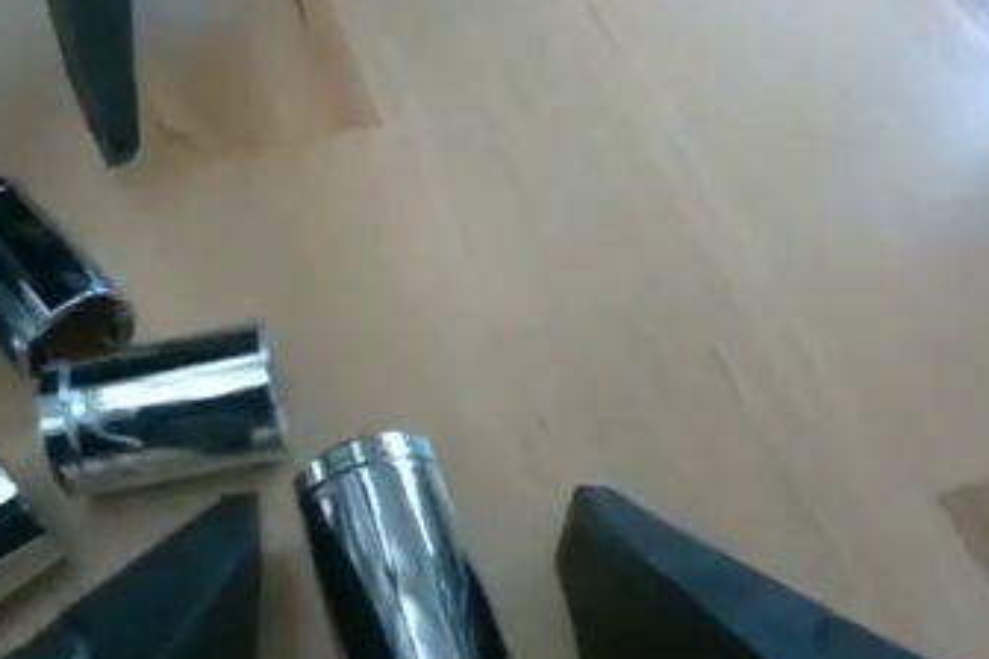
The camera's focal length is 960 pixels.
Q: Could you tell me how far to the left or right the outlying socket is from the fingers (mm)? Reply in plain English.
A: Roughly 6 mm to the left for the outlying socket.
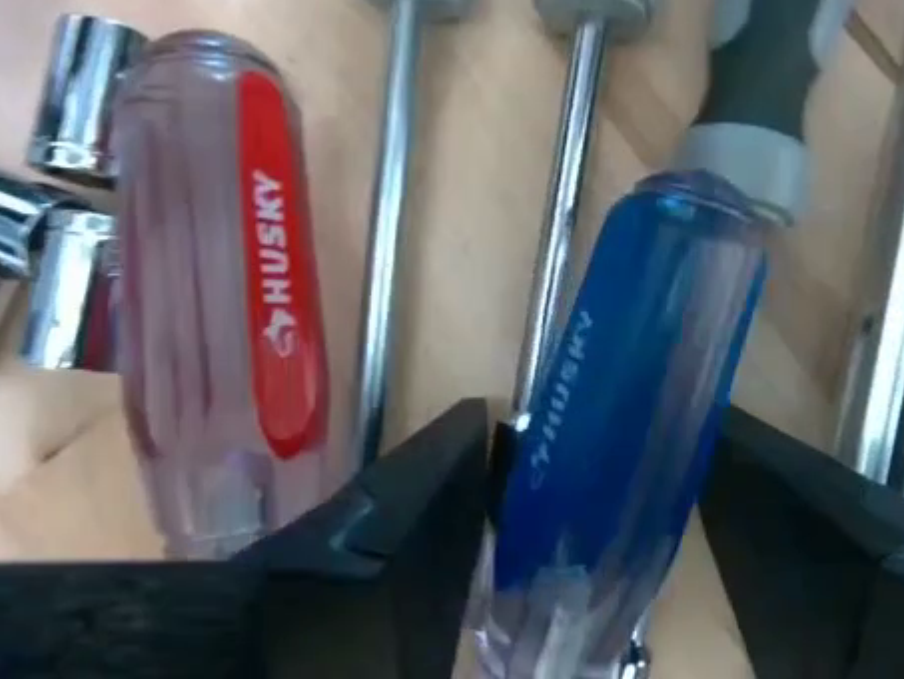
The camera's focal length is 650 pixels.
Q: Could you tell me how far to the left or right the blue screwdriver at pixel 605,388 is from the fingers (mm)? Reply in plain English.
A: Roughly 4 mm to the left for the blue screwdriver at pixel 605,388.
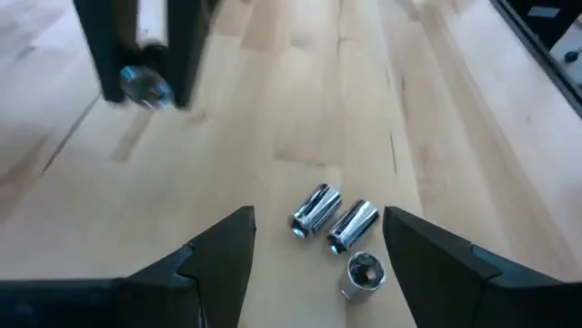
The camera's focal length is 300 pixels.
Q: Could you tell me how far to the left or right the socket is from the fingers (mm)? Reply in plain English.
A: Roughly 64 mm to the left for the socket.
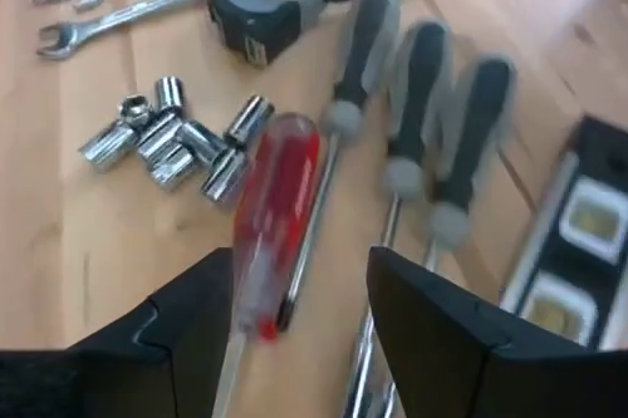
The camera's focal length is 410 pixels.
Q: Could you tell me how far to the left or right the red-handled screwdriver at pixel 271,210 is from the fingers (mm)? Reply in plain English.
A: Roughly 12 mm to the left for the red-handled screwdriver at pixel 271,210.
